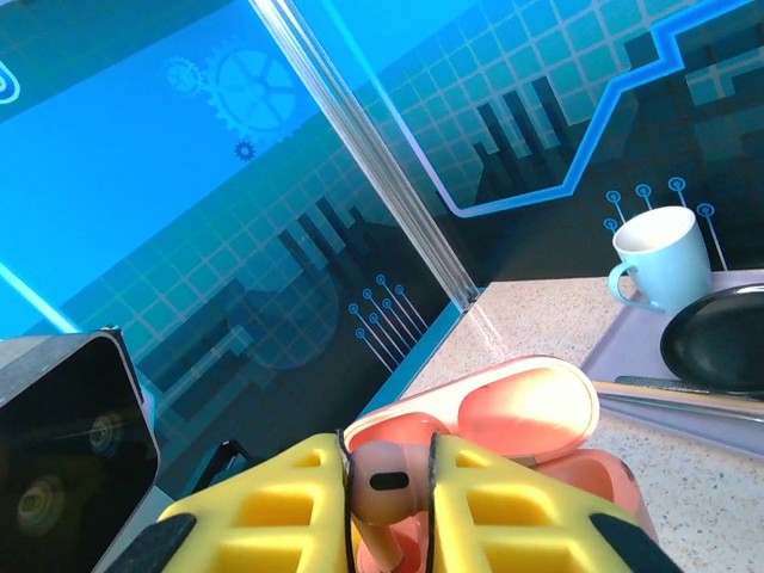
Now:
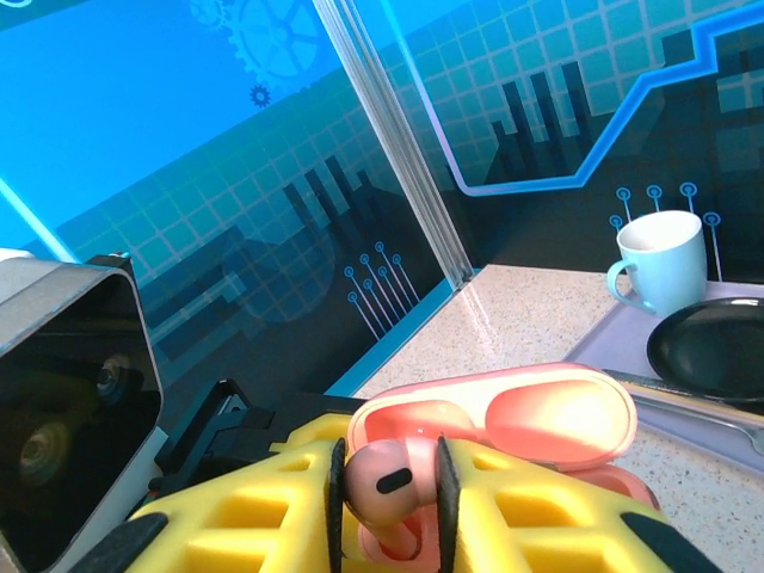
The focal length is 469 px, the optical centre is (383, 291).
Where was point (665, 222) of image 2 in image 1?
[658, 220]
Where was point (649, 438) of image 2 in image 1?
[676, 443]
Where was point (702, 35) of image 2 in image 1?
[663, 35]
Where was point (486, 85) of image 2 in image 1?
[462, 109]
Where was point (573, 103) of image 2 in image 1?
[549, 115]
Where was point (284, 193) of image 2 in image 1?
[279, 241]
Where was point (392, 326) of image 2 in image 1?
[403, 357]
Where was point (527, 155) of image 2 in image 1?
[512, 171]
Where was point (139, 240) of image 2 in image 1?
[142, 306]
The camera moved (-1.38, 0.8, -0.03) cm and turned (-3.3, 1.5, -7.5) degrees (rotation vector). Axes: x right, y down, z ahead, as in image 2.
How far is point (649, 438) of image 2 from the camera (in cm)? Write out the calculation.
Match in image 1: (676, 443)
Lens distortion: small
With the camera's turn undone = (676, 443) rotated by (3.3, -1.5, 7.5) degrees = (634, 446)
Shift in x = 634 - 649 = -15 px
Pixels from centre = 634 - 383 = 251 px
Depth = (focal length * move right - pixels from centre * move ahead) / shift = (469 * (-1.38) - 251 * (-0.03)) / (-15) = (-647.22 - (-7.53)) / (-15) = -639.69 / (-15) = 42.6 cm
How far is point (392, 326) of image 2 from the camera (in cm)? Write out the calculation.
Match in image 1: (403, 357)
Lens distortion: small
With the camera's turn undone = (403, 357) rotated by (3.3, -1.5, 7.5) degrees = (384, 331)
Shift in x = 384 - 392 = -8 px, too small to triangulate
Depth: about 84.1 cm
